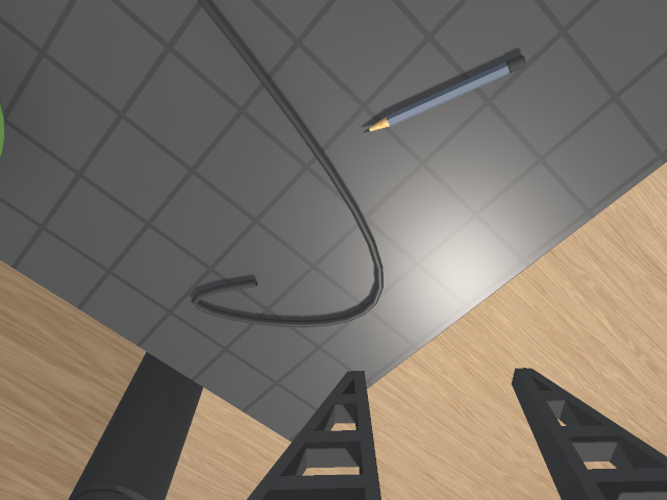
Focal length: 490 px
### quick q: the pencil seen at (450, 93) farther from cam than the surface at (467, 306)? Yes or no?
No.

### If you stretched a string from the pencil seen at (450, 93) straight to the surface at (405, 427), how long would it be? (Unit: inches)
About 61.7 in.

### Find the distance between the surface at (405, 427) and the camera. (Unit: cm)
About 168.9 cm.

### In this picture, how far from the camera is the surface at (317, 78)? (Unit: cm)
About 30.5 cm.

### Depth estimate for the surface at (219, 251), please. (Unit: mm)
About 366 mm.

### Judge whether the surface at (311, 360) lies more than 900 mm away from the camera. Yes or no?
No.

